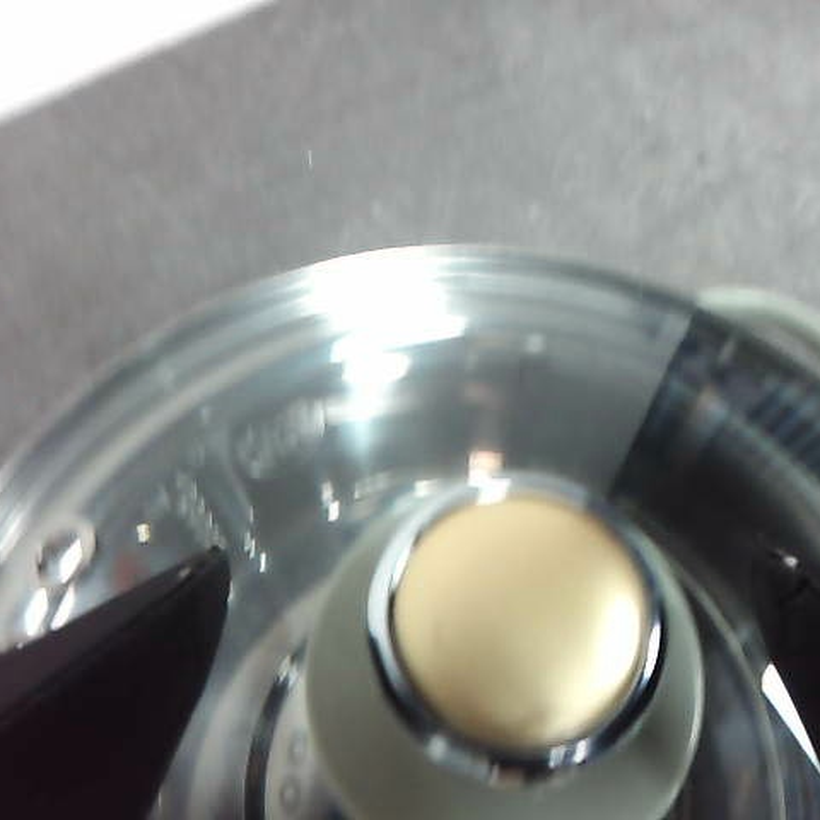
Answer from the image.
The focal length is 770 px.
1. Sideways, where's the knob at (521, 624) compared to the fingertips? I need it in cm.
right 0.5 centimetres
